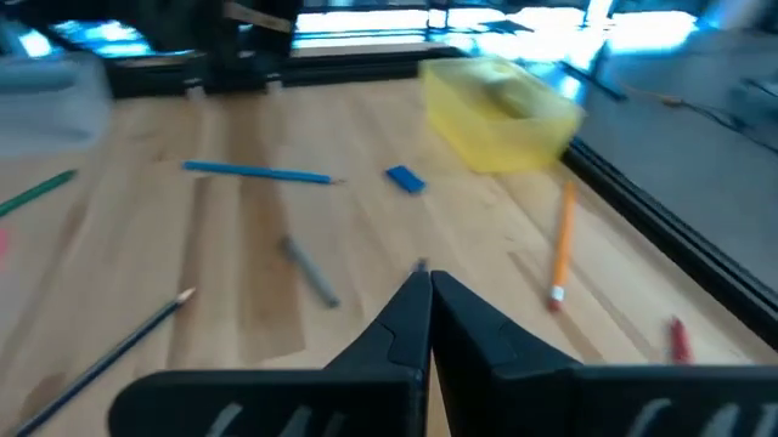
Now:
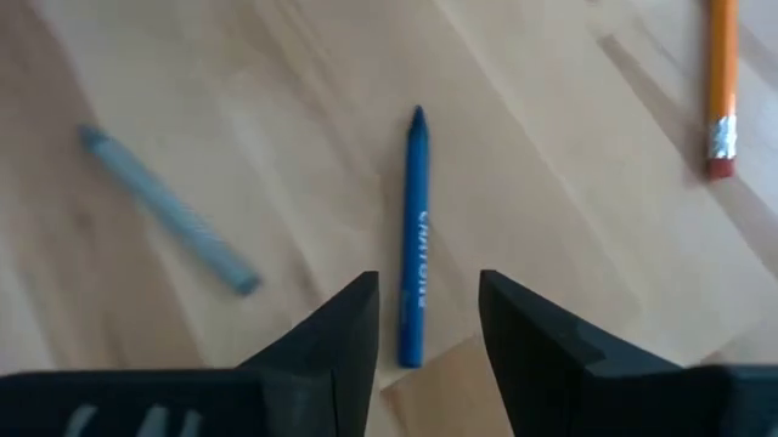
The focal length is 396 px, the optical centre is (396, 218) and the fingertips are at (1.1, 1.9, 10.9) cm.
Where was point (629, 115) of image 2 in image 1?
[516, 280]
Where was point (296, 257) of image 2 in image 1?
[356, 297]
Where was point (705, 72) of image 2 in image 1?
[552, 271]
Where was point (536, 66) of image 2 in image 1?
[479, 256]
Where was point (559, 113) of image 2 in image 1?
[486, 274]
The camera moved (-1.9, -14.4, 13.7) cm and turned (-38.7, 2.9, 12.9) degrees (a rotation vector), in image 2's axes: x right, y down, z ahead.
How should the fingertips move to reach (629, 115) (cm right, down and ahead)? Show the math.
In image 1: (516, 280)
Lens distortion: small
Without the rotation = (516, 280) rotated by (38.7, -2.9, -12.9) degrees = (490, -38)
Disparity in y = -38 - 115 = -153 px
Pixels from centre = -38 - 218 = -256 px
Depth = (focal length * move down - pixels from centre * move ahead) / disparity = (396 * (-14.4) - (-256) * 13.7) / (-153) = (-5702.4 - (-3507.2)) / (-153) = -2195.2 / (-153) = 14.3 cm
Right of the camera = (x - centre x) * depth / focal length = (629 - 396) * 14.3 / 396 = 8.4 cm
Down from the camera = (y - centre y) * depth / focal length = (115 - 218) * 14.3 / 396 = -3.7 cm
Offset = (right, down, depth) - fingertips = (8.4, -3.7, 14.3) - (1.1, 1.9, 10.9) = (7.3, -5.6, 3.4) cm
Would closing now pinch that exact spot? no
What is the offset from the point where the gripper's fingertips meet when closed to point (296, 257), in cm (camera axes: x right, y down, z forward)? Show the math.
In image 1: (356, 297)
Lens distortion: small
Without the rotation = (356, 297) rotated by (38.7, -2.9, -12.9) degrees = (318, 26)
Disparity in y = 26 - 257 = -231 px
Pixels from centre = 26 - 218 = -192 px
Depth = (focal length * move down - pixels from centre * move ahead) / disparity = (396 * (-14.4) - (-192) * 13.7) / (-231) = (-5702.4 - (-2630.4)) / (-231) = -3072 / (-231) = 13.3 cm
Right of the camera = (x - centre x) * depth / focal length = (296 - 396) * 13.3 / 396 = -3.4 cm
Down from the camera = (y - centre y) * depth / focal length = (257 - 218) * 13.3 / 396 = 1.3 cm
Offset = (right, down, depth) - fingertips = (-3.4, 1.3, 13.3) - (1.1, 1.9, 10.9) = (-4.5, -0.6, 2.4) cm
Would closing now pinch that exact spot? no
